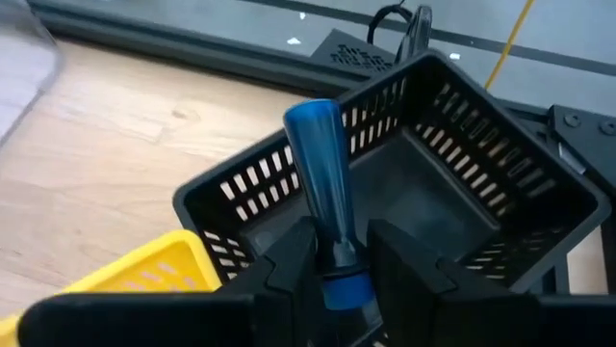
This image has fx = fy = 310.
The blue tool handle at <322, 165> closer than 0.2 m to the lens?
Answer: Yes
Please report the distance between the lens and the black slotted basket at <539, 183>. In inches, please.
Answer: 6 in
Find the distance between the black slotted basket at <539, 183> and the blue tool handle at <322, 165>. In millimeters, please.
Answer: 123 mm
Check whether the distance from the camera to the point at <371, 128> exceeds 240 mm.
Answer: No
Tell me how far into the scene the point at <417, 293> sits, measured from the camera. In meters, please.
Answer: 0.07 m
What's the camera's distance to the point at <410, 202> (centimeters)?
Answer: 19 cm
